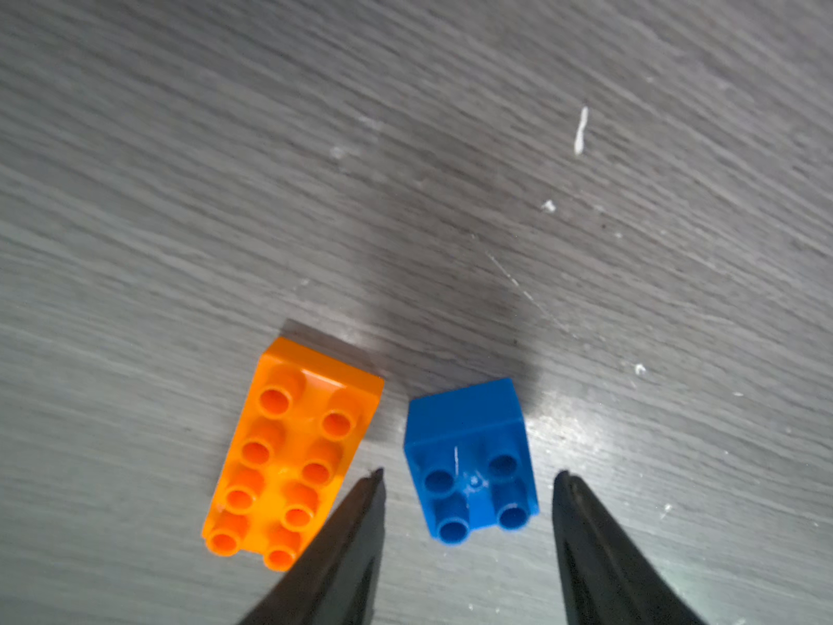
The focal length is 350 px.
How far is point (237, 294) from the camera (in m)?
0.091
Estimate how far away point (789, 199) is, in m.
0.094
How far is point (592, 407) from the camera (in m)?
0.109
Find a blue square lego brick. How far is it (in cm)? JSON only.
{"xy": [466, 435], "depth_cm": 8.7}
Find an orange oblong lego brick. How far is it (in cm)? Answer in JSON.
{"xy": [313, 398], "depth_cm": 9.1}
